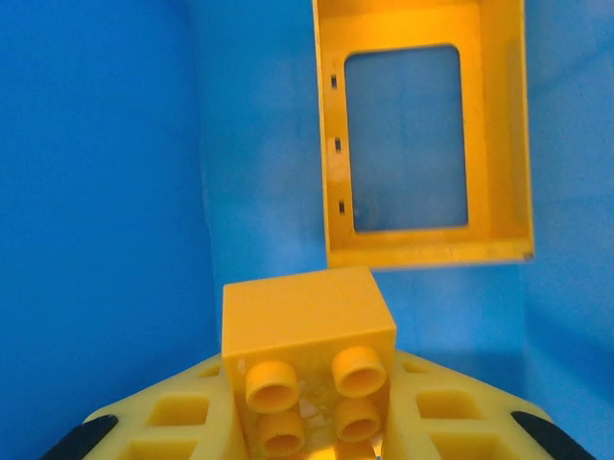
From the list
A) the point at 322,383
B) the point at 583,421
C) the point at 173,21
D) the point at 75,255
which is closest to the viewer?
the point at 322,383

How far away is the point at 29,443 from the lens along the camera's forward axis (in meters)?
0.073

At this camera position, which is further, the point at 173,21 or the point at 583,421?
the point at 173,21

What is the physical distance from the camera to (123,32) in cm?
11.3

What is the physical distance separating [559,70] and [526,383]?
0.112 meters

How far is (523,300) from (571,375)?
0.033m

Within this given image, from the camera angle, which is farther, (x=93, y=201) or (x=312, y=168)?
(x=312, y=168)

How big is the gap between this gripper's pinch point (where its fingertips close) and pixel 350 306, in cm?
3.5

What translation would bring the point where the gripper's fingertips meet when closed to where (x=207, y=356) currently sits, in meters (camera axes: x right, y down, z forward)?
(-0.042, 0.016, 0.059)

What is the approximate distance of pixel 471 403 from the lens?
6.3cm

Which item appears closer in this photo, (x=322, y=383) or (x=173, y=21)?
(x=322, y=383)

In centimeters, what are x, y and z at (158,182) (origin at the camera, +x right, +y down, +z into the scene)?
(-5.1, -1.6, 12.7)

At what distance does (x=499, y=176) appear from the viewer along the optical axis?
0.443ft

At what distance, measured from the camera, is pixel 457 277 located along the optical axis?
5.81 inches

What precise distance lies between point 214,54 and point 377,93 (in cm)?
7.0

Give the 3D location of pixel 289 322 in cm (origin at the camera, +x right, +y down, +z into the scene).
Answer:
(-0.3, 1.6, 6.3)

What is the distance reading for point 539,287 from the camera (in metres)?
0.131

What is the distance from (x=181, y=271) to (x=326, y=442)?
0.086m

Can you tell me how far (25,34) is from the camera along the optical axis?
0.260ft

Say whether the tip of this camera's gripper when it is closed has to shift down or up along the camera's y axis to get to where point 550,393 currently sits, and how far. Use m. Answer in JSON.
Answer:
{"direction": "down", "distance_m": 0.021}

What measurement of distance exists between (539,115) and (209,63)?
0.415 feet

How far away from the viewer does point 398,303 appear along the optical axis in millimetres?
151

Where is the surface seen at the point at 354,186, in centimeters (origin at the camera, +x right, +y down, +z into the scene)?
(1.9, -1.8, 15.3)

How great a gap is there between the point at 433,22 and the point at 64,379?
0.159 meters

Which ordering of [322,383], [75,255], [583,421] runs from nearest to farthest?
[322,383]
[75,255]
[583,421]

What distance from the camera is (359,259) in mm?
120

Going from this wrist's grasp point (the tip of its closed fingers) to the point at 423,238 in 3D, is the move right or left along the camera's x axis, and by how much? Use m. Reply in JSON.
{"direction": "right", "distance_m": 0.044}
